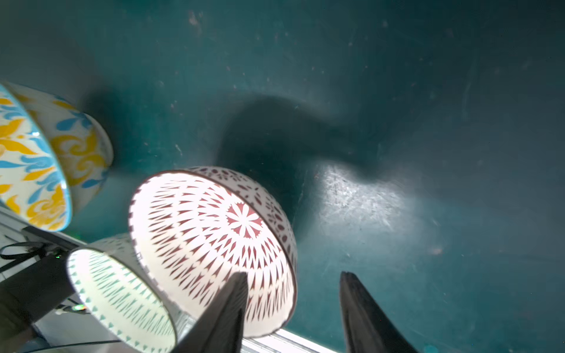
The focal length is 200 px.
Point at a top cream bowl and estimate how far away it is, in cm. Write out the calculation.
Pixel: (56, 146)
Endpoints: (56, 96), (56, 230)
Apparent span = 230 - 96 = 134 px
Real span ≈ 9.7 cm
Distance from the camera = focal length * real span / apparent span = 200 * 9.7 / 134 = 14.5 cm
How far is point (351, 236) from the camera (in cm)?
15.2
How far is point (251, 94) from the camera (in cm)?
13.8
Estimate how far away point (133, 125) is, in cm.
17.7
